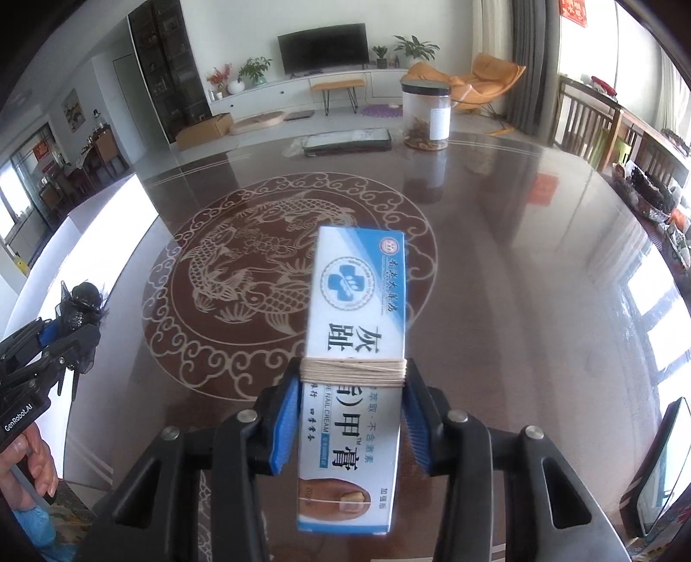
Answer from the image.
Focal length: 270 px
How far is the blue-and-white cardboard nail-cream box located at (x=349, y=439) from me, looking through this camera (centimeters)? ~9.3 cm.
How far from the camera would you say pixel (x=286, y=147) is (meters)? ~0.475 m.
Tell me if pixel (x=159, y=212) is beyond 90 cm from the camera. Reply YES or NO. NO.
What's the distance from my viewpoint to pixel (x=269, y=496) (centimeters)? ~14.7 cm.
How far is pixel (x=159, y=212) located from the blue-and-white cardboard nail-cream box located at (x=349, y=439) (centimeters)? ~53.9 cm.
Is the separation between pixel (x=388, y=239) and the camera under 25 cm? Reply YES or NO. YES.
